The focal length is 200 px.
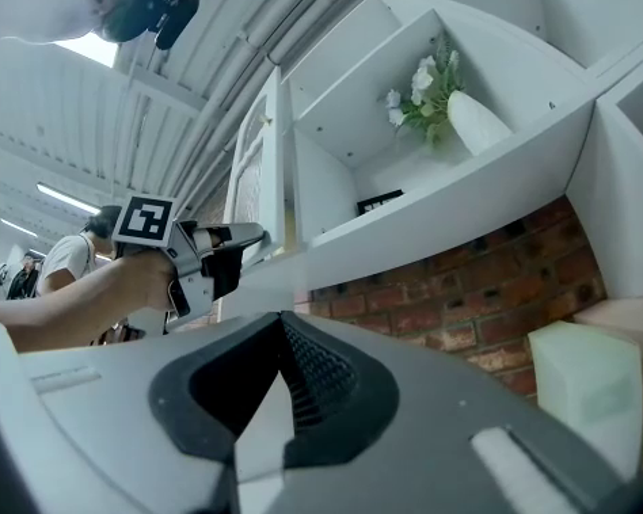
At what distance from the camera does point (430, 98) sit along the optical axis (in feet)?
0.96

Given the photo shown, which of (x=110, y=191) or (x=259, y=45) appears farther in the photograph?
(x=110, y=191)

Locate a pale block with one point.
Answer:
[582, 384]

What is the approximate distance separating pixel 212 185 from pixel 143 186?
131.0cm

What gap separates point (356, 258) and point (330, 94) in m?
0.34

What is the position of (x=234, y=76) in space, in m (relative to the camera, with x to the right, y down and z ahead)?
(-0.503, -1.089, 0.866)

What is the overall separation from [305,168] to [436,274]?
370 mm

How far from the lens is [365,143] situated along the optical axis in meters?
0.49

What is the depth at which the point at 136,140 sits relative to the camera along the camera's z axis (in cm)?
137.0

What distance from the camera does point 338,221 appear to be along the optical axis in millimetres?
412

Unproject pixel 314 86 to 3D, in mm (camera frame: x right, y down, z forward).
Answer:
(-5, -581, 556)

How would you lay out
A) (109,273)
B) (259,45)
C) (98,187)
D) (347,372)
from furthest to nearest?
(98,187) > (259,45) > (109,273) > (347,372)

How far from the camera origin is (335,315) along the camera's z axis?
2.018 ft

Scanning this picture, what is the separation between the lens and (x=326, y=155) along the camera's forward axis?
482 millimetres

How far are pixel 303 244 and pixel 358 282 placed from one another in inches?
12.34

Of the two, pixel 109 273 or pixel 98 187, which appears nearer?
pixel 109 273

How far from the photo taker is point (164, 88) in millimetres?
938

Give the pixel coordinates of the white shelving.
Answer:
(487, 179)

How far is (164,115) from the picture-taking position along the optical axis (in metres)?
1.24

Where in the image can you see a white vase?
(475, 124)
